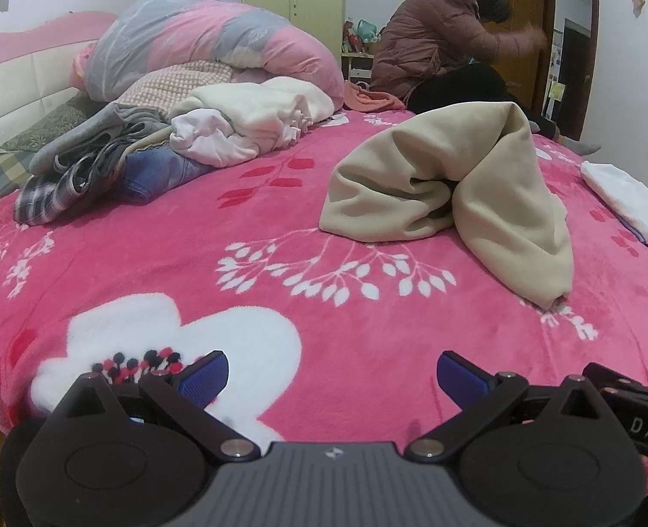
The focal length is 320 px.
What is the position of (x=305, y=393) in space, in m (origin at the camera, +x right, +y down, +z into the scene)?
(-0.012, 0.079, 0.186)

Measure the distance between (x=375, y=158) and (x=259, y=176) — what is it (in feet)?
0.73

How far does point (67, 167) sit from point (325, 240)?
468mm

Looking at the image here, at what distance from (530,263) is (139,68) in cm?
98.8

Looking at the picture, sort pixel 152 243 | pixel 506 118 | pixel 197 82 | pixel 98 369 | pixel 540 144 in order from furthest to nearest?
pixel 540 144
pixel 197 82
pixel 152 243
pixel 506 118
pixel 98 369

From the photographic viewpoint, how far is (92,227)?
35.7cm

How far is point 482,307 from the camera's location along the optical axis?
0.24 meters

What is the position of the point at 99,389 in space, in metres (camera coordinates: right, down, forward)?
(-0.066, 0.036, 0.072)

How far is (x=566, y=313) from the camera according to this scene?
22.8 centimetres

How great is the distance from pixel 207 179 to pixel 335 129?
0.34m

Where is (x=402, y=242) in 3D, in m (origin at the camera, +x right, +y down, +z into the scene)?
(0.078, -0.022, 0.316)

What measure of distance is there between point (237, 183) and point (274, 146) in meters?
0.15

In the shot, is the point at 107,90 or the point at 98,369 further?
the point at 107,90

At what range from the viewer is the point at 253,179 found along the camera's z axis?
1.507 ft

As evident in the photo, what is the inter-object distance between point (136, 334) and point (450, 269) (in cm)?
27.7

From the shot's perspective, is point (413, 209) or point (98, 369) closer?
point (98, 369)

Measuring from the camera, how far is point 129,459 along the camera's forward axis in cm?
4.7

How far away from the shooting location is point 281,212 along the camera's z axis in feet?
1.23

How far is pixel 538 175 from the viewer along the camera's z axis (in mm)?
258

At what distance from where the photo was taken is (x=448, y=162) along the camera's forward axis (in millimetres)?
279

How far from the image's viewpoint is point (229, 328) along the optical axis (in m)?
0.23

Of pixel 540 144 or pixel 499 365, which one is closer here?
pixel 499 365

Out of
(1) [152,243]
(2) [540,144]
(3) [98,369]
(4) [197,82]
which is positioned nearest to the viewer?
(3) [98,369]
